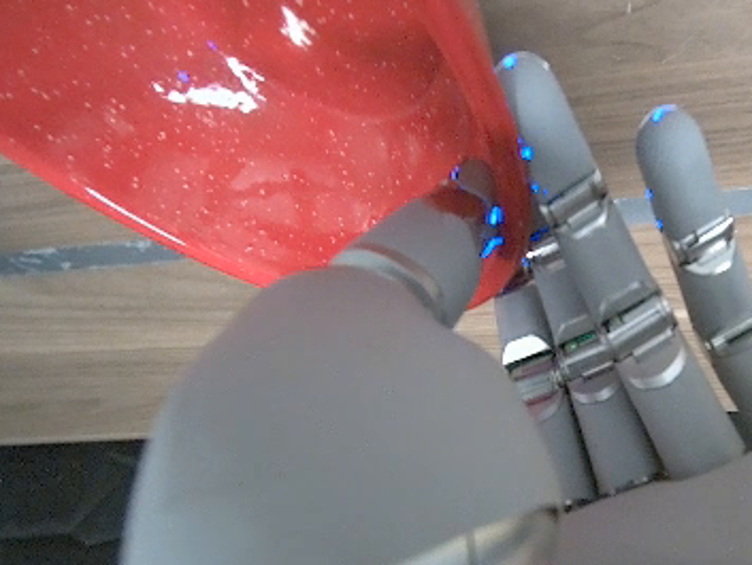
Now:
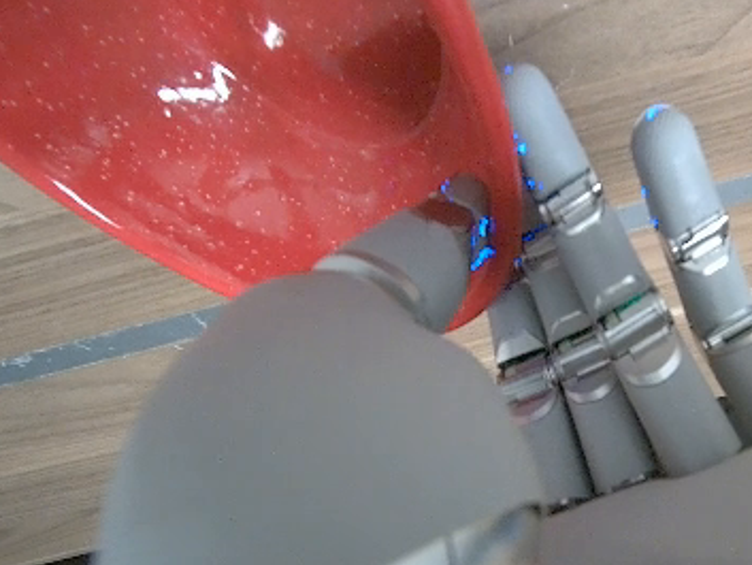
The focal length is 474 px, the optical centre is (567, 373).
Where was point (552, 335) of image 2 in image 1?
moved
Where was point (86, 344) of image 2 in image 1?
hidden
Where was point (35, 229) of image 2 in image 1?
hidden
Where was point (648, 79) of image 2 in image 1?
out of view
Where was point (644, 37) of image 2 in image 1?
out of view
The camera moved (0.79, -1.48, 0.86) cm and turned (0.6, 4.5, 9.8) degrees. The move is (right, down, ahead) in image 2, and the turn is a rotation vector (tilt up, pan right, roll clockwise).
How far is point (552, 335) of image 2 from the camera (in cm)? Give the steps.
Match in image 1: it moved, so can't triangulate
Depth ≈ 11.9 cm
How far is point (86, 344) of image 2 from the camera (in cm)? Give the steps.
Match in image 1: hidden, so can't triangulate
Depth ≈ 24.8 cm
